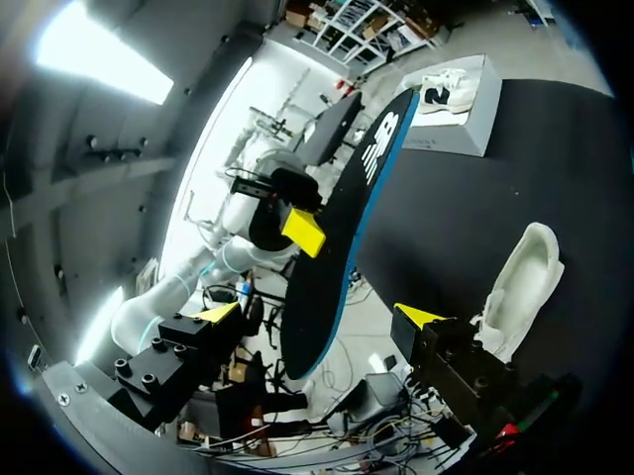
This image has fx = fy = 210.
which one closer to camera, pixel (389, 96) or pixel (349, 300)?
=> pixel (349, 300)
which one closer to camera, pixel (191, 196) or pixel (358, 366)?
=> pixel (358, 366)
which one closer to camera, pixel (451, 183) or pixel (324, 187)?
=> pixel (451, 183)
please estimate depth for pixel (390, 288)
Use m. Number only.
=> 0.46
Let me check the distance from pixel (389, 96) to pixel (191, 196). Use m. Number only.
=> 2.95
